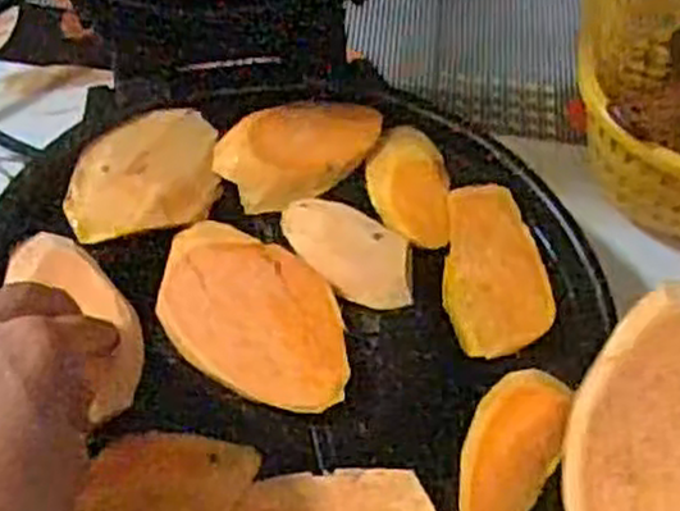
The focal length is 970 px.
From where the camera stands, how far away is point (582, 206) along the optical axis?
549 mm

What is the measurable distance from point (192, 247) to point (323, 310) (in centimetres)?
6.5

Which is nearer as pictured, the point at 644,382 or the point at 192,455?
the point at 644,382

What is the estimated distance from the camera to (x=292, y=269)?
0.43 meters

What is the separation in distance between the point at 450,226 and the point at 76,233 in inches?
6.88

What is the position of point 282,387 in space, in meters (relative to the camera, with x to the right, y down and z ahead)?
(-0.024, 0.055, 0.401)

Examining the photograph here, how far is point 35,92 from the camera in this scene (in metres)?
0.55

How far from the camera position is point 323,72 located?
0.51m

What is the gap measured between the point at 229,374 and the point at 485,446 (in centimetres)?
10.9

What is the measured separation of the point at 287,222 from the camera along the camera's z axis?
0.46m

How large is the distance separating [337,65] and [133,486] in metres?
0.25

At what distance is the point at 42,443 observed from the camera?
0.976ft

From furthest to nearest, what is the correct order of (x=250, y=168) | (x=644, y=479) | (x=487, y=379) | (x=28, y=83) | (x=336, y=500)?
(x=28, y=83), (x=250, y=168), (x=487, y=379), (x=336, y=500), (x=644, y=479)

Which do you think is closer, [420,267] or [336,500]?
[336,500]

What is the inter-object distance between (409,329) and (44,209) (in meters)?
0.18

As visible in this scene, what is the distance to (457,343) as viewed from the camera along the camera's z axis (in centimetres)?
43.3

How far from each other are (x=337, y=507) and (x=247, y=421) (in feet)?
0.16

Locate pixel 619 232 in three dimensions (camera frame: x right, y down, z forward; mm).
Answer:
(153, -13, 538)

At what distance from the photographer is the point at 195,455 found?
38.5cm

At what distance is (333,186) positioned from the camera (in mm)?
476

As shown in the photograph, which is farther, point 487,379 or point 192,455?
point 487,379

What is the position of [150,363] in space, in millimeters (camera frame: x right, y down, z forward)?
(-81, 46, 411)

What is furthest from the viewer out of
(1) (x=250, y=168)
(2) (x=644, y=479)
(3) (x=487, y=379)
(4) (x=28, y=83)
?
(4) (x=28, y=83)
